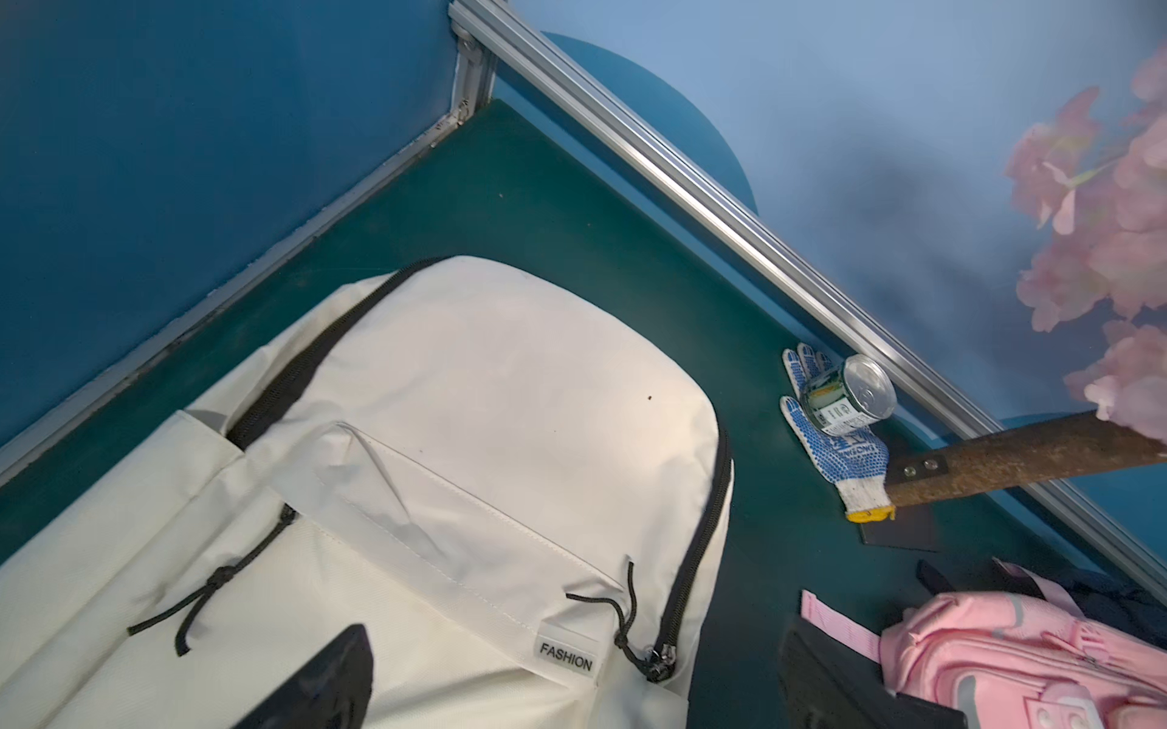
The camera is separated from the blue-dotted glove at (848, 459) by 46.7 centimeters.
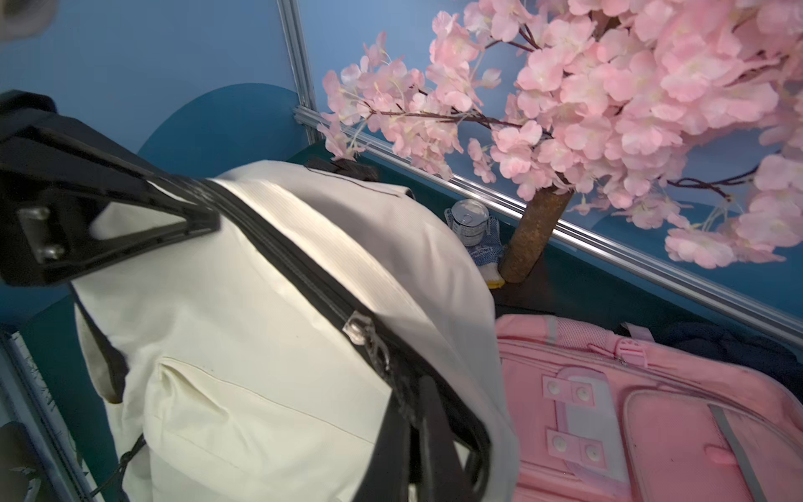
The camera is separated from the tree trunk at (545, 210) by 43.0 centimeters.
